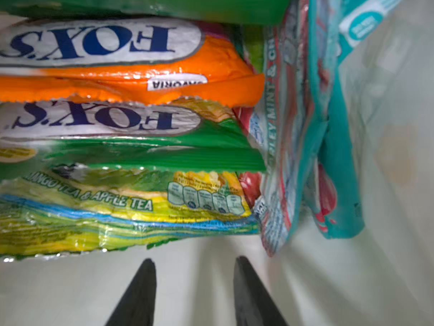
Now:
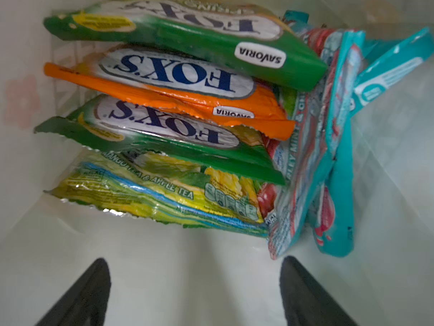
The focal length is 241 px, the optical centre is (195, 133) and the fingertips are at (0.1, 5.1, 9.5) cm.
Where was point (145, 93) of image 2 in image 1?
[33, 82]
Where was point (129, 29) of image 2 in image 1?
out of view
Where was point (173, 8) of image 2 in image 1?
out of view
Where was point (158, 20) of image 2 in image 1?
out of view
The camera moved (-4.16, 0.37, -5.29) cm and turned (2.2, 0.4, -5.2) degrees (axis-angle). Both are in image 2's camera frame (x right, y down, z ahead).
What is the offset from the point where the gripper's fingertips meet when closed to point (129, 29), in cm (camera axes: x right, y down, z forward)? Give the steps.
Same point in image 1: out of view, so can't triangulate
Depth by eye ≈ 13.9 cm
Right of the camera ≈ -3.8 cm
Down from the camera ≈ -5.6 cm
From the fingertips = (right, down, depth) - fingertips = (-3.8, -5.6, 13.9) - (0.1, 5.1, 9.5) = (-3.9, -10.7, 4.4) cm
Between the fingers? no
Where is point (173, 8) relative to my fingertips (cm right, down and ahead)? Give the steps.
Same point in image 1: out of view, so can't triangulate
Depth by eye ≈ 14.7 cm
Right of the camera ≈ -1.4 cm
Down from the camera ≈ -7.1 cm
From the fingertips = (right, down, depth) - fingertips = (-1.4, -7.1, 14.7) - (0.1, 5.1, 9.5) = (-1.5, -12.2, 5.2) cm
Between the fingers? no
